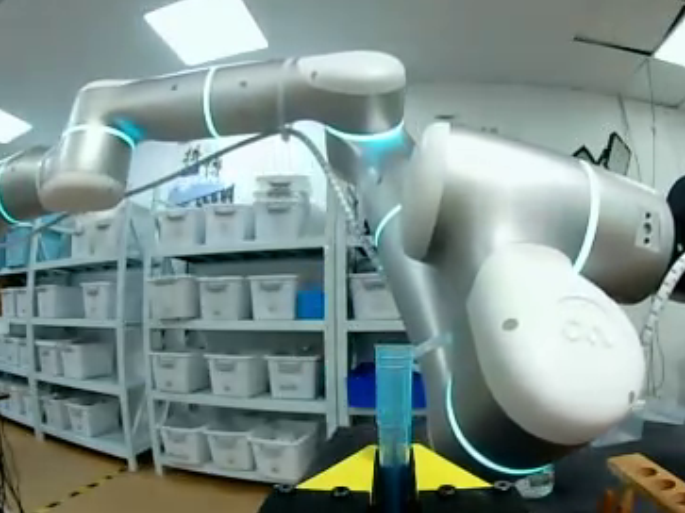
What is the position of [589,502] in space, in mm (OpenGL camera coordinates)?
(269, -270, -316)

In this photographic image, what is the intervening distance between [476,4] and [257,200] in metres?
1.642

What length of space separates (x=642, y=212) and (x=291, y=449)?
199.5 centimetres

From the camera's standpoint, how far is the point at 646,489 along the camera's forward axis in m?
0.188

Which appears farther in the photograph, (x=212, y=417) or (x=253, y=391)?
(x=212, y=417)

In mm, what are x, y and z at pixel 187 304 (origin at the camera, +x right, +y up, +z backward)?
(-869, -245, -2099)

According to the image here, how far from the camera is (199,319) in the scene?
2.116 m

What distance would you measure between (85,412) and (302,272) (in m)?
1.874

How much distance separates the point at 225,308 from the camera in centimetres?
211.1

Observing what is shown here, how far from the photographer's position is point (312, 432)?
2027 millimetres

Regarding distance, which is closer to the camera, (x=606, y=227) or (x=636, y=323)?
(x=606, y=227)

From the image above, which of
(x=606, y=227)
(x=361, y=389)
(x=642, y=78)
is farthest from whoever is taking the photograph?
(x=642, y=78)

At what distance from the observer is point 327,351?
1920mm

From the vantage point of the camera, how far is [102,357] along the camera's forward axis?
2.503m

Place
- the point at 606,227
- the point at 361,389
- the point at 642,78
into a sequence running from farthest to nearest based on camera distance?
the point at 642,78, the point at 361,389, the point at 606,227

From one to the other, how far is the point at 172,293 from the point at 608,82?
3.159 metres

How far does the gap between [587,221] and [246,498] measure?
215.6cm

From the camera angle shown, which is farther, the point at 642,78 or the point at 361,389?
the point at 642,78

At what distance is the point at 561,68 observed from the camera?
2192 millimetres

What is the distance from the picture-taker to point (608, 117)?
7.573 feet

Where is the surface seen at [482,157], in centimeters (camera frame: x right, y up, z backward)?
(8.1, 6.1, -22.4)

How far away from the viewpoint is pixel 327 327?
6.358 feet

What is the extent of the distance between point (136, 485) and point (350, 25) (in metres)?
2.929
